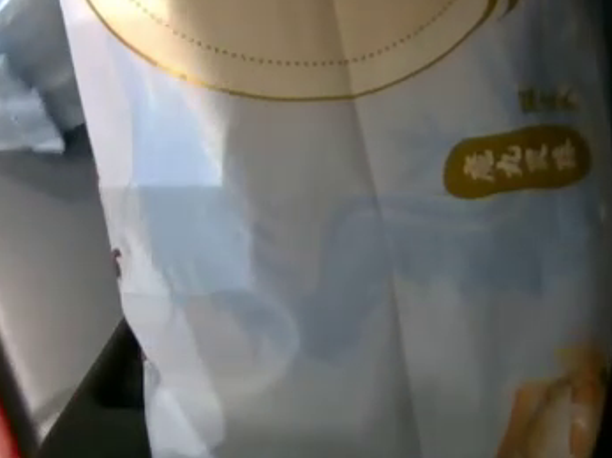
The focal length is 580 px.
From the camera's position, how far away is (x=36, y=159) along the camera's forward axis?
9.45 inches

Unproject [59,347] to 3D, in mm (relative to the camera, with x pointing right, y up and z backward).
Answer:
(-100, -48, -230)

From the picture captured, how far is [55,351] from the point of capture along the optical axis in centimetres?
22.9

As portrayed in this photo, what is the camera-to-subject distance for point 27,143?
0.230 metres

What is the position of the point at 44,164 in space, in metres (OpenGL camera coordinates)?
(-0.109, 0.027, -0.241)

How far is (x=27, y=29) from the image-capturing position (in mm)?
160

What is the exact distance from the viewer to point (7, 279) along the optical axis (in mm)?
229

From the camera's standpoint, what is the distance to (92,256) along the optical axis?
0.240 m

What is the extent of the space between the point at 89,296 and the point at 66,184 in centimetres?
4.8

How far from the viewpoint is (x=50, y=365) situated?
0.747 ft

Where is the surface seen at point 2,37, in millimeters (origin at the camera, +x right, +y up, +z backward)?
(-80, 50, -152)

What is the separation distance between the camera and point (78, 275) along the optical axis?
0.237 m

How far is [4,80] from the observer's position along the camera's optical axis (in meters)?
0.173
